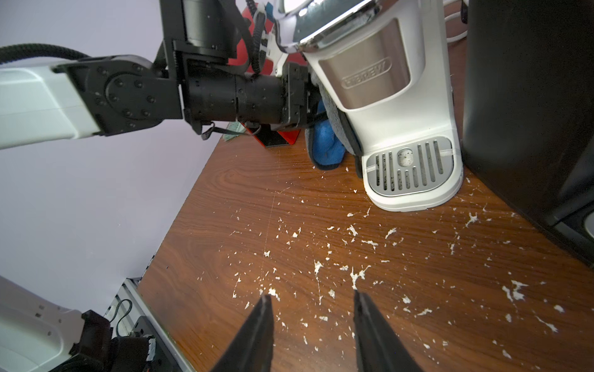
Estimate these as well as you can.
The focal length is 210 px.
Operator: Between pixel (65, 289) and pixel (212, 305), what's the distance (cm)?
Robot: 46.7 centimeters.
Operator: Depth of pixel (417, 66) from the viewer (cm)?
Robot: 16.0 centimeters.
Operator: Which is nearer in depth, pixel (324, 284) or pixel (335, 73)?
Robot: Pixel (335, 73).
